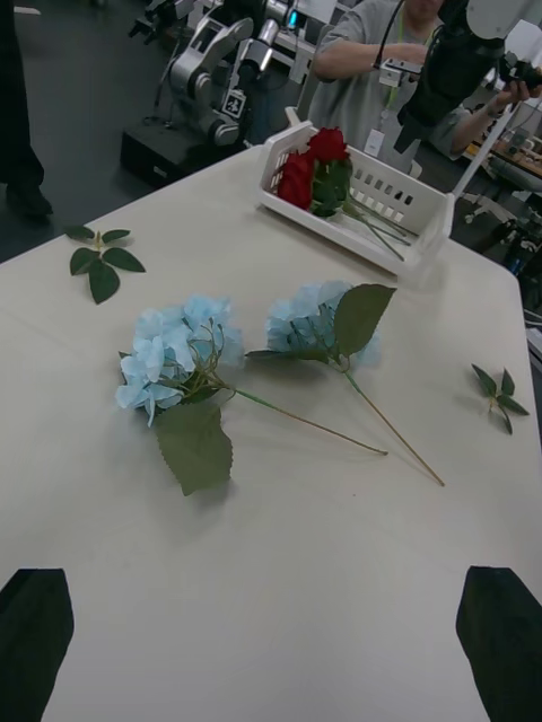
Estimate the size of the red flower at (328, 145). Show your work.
Physical span ≈ 6.6 cm
Endpoints: (310, 149), (343, 142)
Span in pixels = √((343 − 310)² + (149 − 142)²) = 34 px
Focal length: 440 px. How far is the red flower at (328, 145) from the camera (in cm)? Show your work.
Distance from the camera = focal length × physical span / span in pixels = 440 × 6.6 / 34 = 85.4 cm
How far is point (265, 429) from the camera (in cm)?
48.1
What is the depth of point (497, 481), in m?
0.548
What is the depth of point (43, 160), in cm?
212.6
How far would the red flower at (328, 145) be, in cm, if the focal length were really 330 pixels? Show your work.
Distance from the camera = focal length × physical span / span in pixels = 330 × 6.6 / 34 = 64.1 cm
